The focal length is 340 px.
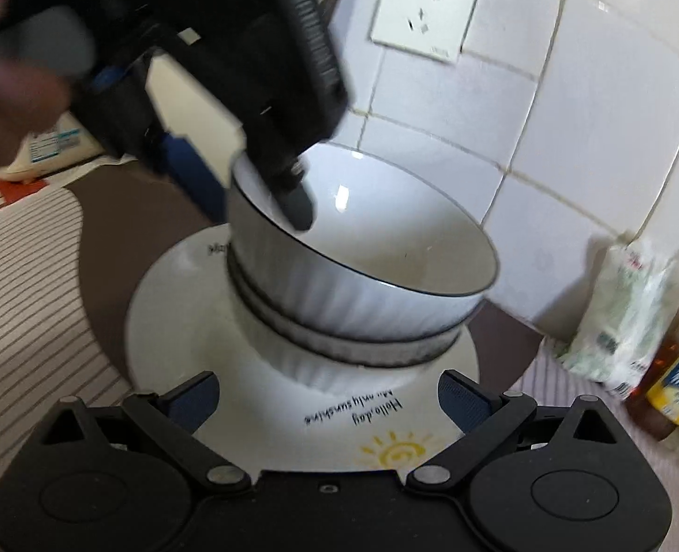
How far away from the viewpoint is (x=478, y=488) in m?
0.049

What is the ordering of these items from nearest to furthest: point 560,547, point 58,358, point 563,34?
1. point 560,547
2. point 58,358
3. point 563,34

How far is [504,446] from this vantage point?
0.212ft

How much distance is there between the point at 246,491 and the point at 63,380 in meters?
0.158

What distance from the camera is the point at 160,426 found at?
6.6 cm

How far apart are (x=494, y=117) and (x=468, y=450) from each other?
0.298 metres

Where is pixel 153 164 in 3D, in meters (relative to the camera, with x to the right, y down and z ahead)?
(-0.084, -0.052, 0.138)

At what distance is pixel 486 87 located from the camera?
0.861ft

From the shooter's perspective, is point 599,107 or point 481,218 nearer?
point 599,107

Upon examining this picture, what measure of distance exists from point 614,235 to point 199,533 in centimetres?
36.0

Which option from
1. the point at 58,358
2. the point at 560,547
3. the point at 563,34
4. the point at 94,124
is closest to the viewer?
the point at 560,547

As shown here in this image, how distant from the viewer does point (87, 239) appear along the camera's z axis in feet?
0.722

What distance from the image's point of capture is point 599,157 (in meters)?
0.234

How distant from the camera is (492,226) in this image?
1.035 feet

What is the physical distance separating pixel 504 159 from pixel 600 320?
0.170 metres

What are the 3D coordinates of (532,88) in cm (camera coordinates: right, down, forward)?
(17.0, -16.6, 24.1)

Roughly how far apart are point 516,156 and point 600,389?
232 mm

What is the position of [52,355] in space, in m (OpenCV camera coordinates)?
(-0.163, 0.043, 0.145)

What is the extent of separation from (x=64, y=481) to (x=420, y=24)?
36.9cm

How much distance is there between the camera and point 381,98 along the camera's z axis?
1.026ft

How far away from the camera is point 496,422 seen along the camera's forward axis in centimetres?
7.1

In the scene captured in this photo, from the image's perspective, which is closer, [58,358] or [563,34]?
[58,358]

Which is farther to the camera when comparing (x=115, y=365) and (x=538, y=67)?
(x=538, y=67)
